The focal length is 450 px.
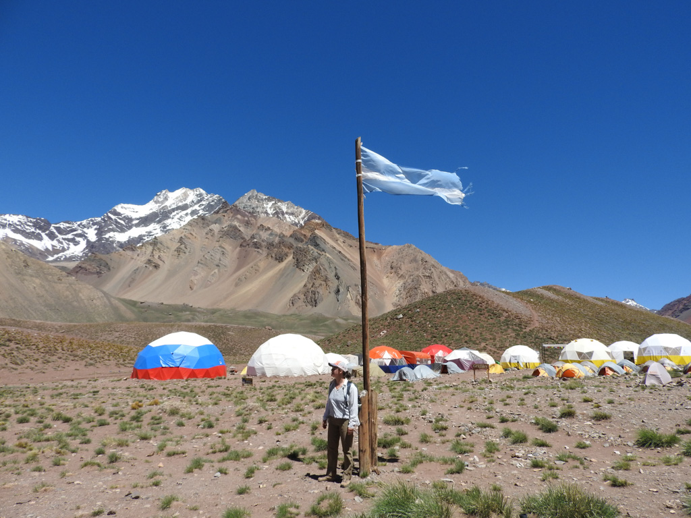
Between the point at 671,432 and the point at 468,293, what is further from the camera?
the point at 468,293

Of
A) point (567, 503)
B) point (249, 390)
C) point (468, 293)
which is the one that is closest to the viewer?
point (567, 503)

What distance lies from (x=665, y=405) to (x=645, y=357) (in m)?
32.7

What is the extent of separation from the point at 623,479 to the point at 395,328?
175 feet

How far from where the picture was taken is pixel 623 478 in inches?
288

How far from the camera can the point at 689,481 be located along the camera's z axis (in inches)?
271

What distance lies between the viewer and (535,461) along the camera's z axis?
8.51m

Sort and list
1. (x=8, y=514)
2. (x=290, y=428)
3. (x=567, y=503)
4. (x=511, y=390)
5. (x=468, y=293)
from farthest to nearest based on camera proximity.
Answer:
(x=468, y=293) > (x=511, y=390) > (x=290, y=428) > (x=8, y=514) > (x=567, y=503)

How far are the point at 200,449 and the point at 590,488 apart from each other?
8753mm

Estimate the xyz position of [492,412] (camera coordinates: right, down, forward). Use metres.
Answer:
(4.47, 4.67, 13.62)

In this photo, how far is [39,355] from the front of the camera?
41.1 m

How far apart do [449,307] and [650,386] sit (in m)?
44.7

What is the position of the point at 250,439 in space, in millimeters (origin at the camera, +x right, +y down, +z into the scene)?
(-2587, 4890, 12133)

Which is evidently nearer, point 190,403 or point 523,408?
point 523,408

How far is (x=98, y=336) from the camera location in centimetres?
7306

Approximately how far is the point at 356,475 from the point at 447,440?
3350 mm

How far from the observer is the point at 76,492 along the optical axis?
26.7 ft

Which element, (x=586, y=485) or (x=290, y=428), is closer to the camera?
(x=586, y=485)

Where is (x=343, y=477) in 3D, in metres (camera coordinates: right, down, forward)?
(-0.03, 3.94, 8.06)

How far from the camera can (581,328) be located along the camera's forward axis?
58344 mm

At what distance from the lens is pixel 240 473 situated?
9.20 meters

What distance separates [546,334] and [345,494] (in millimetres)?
52429

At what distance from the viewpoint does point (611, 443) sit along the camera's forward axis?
966 centimetres
